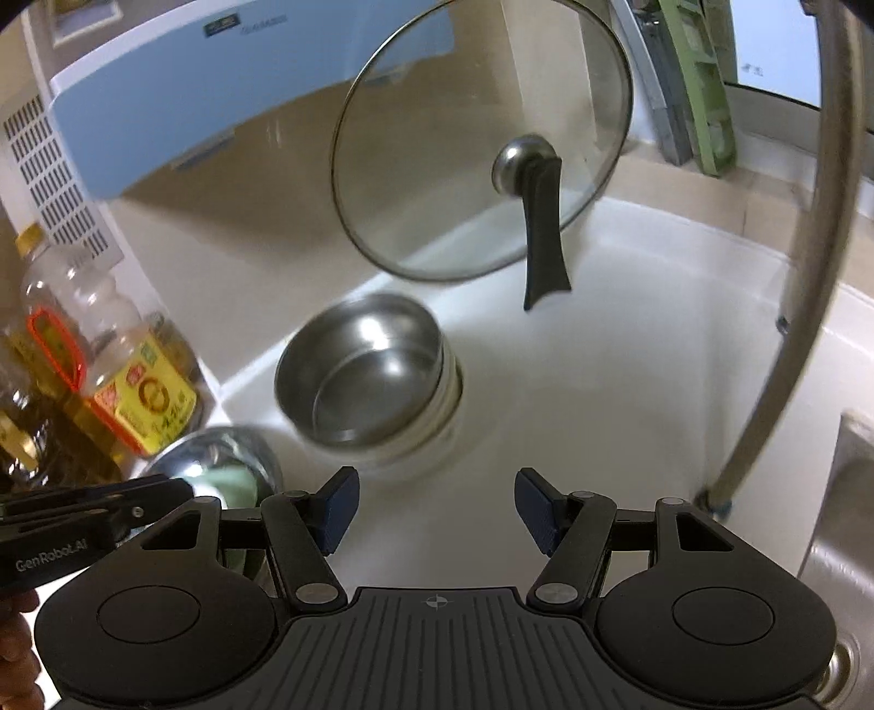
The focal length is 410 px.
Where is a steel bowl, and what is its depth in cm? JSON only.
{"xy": [362, 368], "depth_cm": 29.7}
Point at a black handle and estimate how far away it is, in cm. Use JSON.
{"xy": [541, 173], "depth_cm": 30.3}
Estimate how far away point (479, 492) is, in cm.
28.6
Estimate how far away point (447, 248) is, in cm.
45.0
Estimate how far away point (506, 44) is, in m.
0.368
